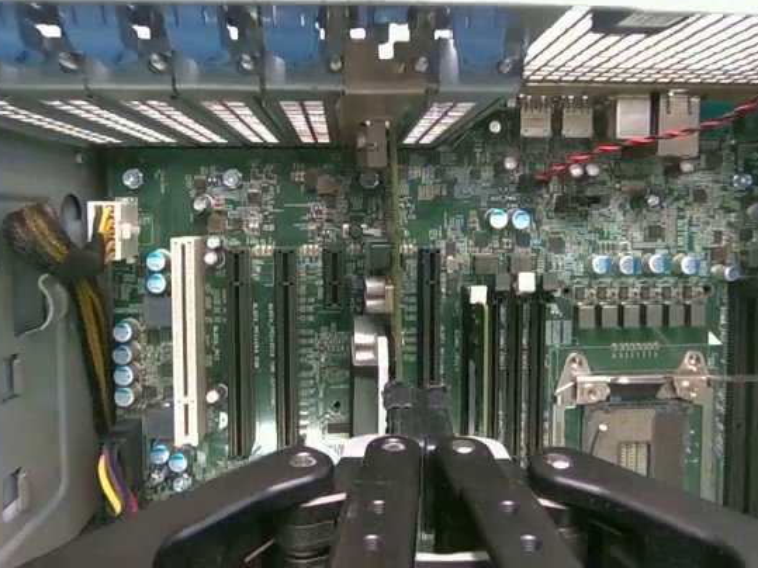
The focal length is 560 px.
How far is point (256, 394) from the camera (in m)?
0.240
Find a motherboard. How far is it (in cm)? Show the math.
Position in the image: (561, 300)
Edge pixels: (113, 300), (729, 300)
Apparent size = 729 - 113 = 616 px
Real size: about 27.5 cm
Depth = focal length * real size / apparent size = 560 * 27.5 / 616 = 25.0 cm
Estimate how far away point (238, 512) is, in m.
0.087
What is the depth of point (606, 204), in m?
0.242
